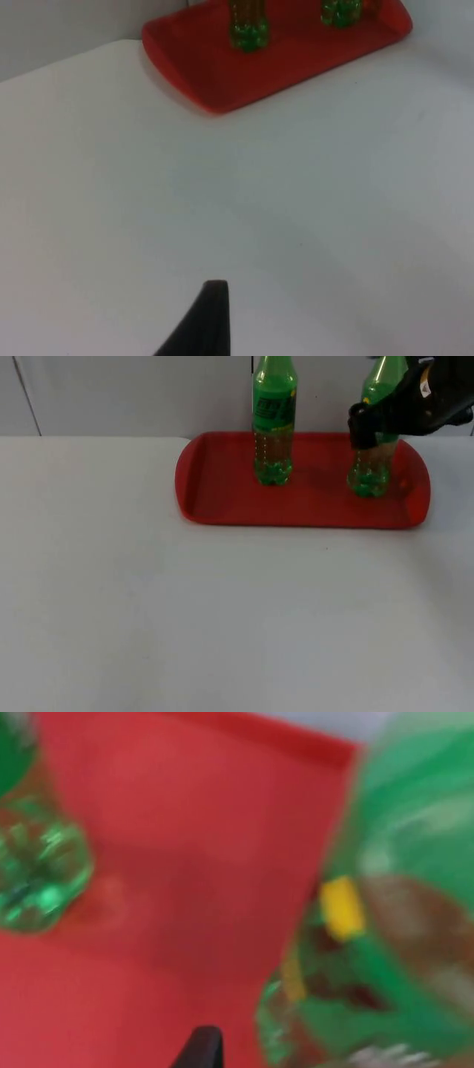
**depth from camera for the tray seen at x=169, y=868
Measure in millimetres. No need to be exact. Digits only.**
263

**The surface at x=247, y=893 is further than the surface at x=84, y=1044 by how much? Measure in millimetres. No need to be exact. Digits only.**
38

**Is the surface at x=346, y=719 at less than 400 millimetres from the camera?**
yes

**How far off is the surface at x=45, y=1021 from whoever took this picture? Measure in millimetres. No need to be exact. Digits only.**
225

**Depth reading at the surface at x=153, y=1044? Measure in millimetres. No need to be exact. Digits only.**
224

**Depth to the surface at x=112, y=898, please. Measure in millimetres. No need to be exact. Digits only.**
253

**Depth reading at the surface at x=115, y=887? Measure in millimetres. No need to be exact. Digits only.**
256

